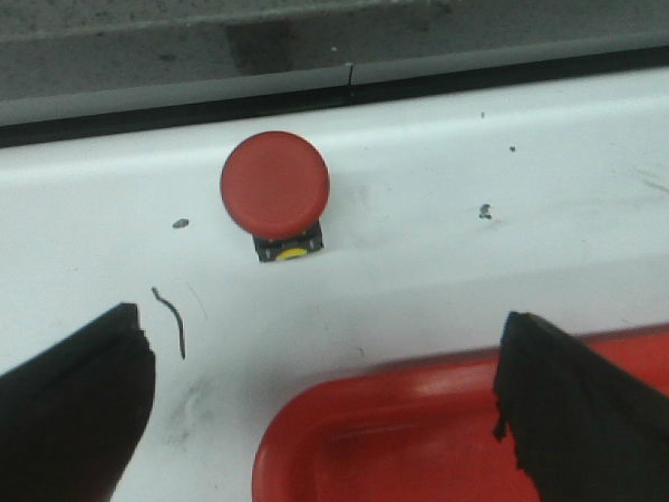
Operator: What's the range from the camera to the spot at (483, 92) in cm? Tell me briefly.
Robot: Its depth is about 28.1 centimeters.
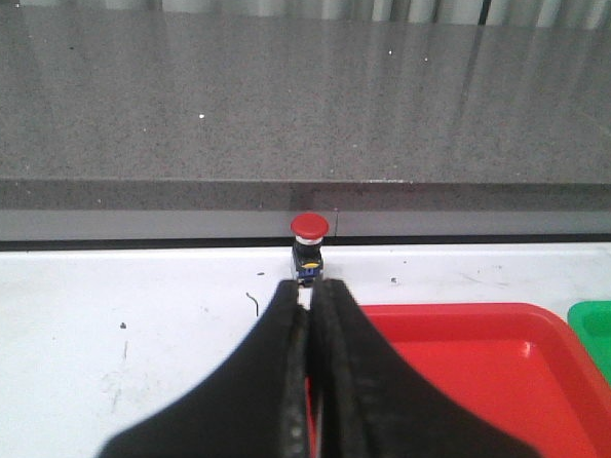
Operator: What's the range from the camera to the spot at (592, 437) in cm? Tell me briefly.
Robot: Its depth is about 41.4 centimeters.
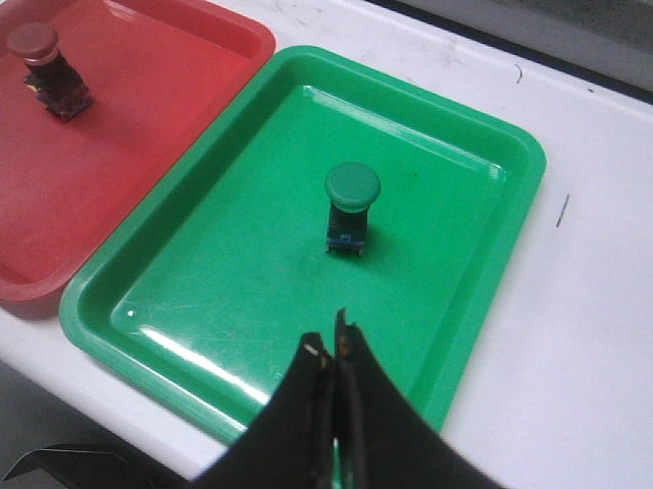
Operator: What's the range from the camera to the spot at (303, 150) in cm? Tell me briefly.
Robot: Its depth is about 44.7 centimeters.
